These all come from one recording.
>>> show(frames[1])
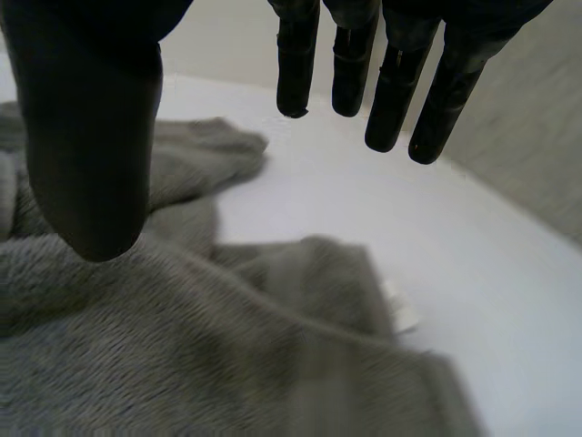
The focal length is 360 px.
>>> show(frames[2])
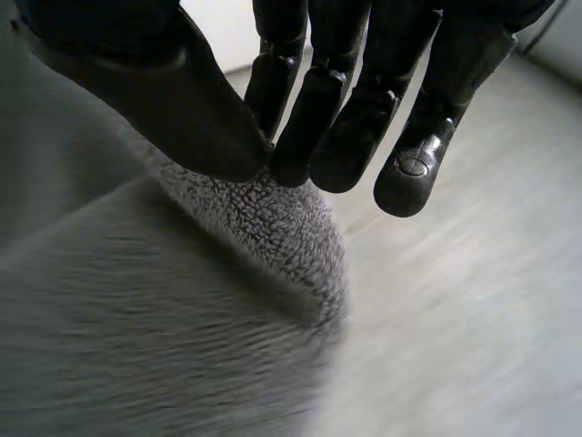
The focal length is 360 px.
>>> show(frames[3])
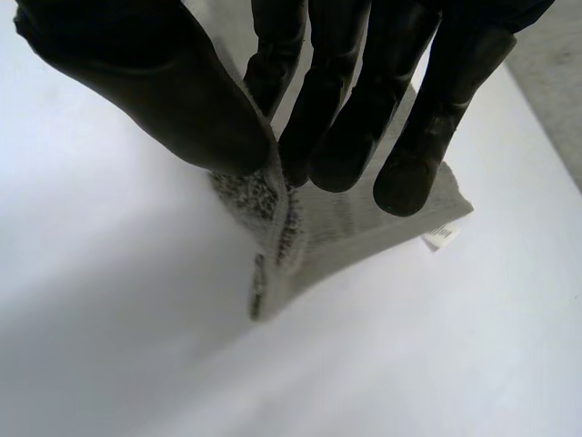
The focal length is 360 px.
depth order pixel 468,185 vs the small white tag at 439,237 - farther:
Pixel 468,185
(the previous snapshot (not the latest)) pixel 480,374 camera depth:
581mm
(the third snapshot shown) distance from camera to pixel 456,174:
434mm
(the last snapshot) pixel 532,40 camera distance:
594mm
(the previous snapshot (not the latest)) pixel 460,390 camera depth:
564mm
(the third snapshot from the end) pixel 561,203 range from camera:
520mm
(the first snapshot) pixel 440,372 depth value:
249mm
